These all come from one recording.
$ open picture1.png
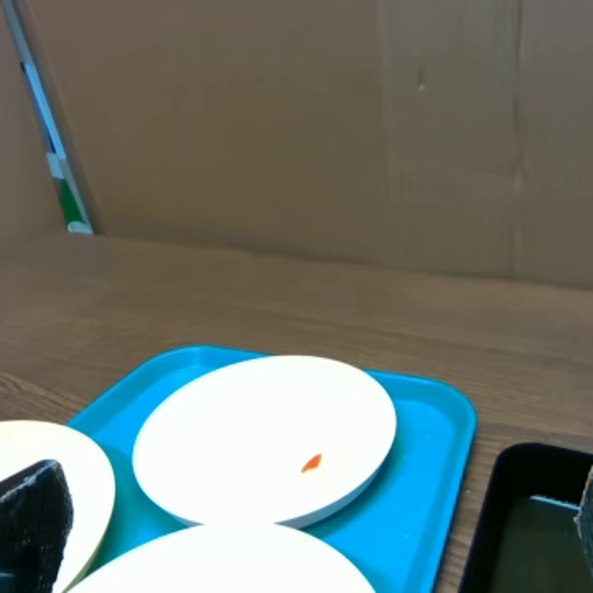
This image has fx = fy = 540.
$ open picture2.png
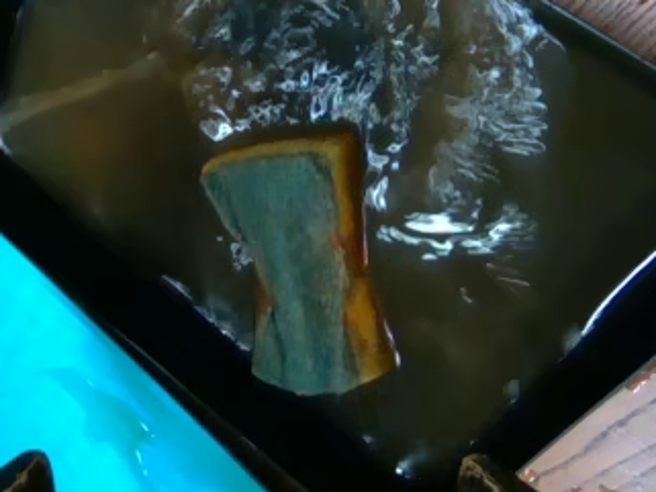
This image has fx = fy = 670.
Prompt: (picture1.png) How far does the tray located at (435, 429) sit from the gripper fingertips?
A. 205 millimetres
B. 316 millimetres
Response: B.

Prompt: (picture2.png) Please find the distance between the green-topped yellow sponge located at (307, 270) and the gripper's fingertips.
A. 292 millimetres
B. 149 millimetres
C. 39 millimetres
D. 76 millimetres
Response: B.

